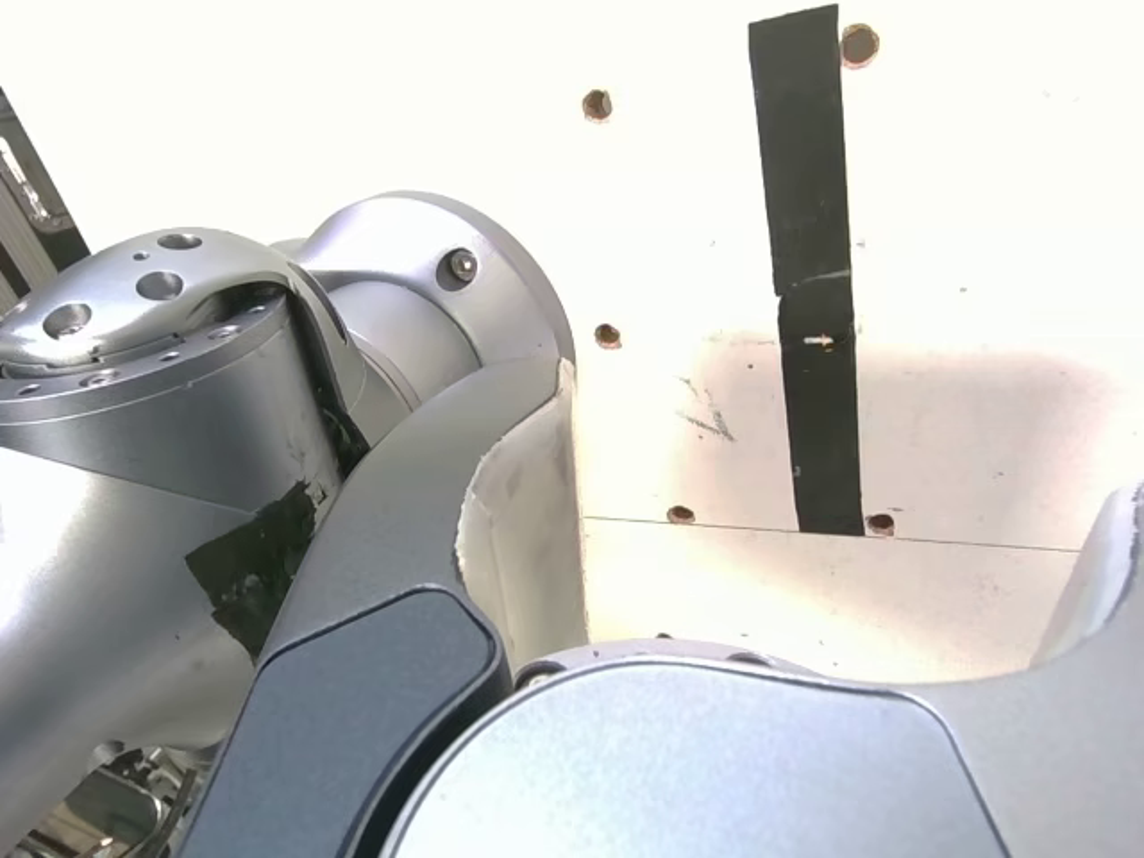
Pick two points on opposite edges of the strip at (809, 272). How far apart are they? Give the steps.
True size: about 2.0 cm
Edge pixels: (773, 274), (851, 270)
Size in the image = sqrt((851 - 773)^2 + (274 - 270)^2) = 78 px
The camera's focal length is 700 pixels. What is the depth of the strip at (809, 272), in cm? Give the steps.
Depth = focal length * true size / size in the image = 700 * 2.0 / 78 = 17.9 cm
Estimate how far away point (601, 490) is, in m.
0.253
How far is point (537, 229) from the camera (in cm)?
20.9
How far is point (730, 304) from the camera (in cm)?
19.8
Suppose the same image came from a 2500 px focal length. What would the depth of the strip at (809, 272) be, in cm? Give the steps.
Depth = focal length * true size / size in the image = 2500 * 2.0 / 78 = 64.1 cm
